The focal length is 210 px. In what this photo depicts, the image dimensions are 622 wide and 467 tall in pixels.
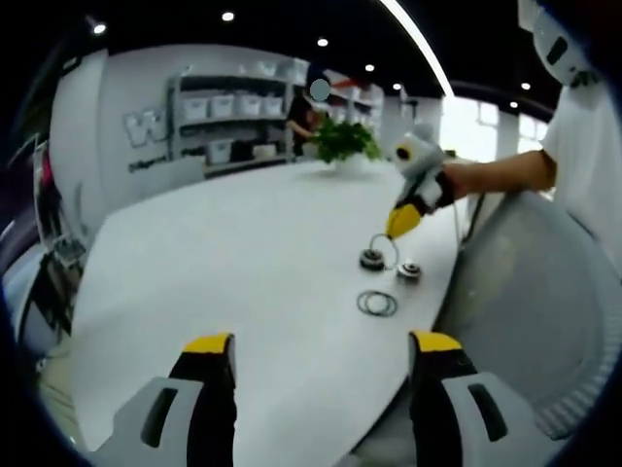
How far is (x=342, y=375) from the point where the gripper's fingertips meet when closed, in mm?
92

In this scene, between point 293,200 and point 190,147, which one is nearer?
point 293,200

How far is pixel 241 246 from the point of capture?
0.384m

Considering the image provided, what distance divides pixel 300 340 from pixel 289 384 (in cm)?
5.6

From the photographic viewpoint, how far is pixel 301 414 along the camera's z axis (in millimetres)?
130

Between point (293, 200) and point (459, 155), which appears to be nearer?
point (293, 200)

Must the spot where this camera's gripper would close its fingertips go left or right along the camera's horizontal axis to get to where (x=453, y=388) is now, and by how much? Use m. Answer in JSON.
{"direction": "right", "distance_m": 0.048}

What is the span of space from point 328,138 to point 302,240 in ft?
2.194

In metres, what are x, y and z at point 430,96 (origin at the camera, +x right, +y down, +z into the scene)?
(2.746, -3.467, 3.596)

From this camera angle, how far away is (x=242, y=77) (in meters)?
1.688

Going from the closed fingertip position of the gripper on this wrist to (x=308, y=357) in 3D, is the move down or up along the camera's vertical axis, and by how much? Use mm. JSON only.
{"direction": "down", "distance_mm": 62}

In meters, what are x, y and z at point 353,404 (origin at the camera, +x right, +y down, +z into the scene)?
(0.032, 0.147, 0.139)

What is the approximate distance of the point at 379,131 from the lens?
13.983ft

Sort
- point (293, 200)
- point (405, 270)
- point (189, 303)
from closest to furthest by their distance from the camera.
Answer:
point (189, 303) → point (405, 270) → point (293, 200)

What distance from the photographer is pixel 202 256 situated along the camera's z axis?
1.148ft

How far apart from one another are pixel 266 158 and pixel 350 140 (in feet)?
5.981

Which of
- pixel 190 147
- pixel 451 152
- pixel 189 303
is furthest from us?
pixel 451 152

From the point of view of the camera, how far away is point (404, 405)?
0.137 meters

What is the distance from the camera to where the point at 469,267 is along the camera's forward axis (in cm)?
30.4

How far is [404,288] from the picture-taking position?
27.9 centimetres

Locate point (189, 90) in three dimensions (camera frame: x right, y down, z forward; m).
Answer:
(-1.566, -1.807, 1.666)

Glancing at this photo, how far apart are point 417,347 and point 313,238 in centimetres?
33.6

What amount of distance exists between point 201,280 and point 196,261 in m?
0.065

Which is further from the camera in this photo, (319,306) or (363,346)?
(319,306)

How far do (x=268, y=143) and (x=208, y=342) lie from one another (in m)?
3.170

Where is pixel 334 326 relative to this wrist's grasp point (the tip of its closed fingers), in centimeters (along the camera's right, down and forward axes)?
(1.7, 4.2, 10.9)

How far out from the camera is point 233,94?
2070 mm
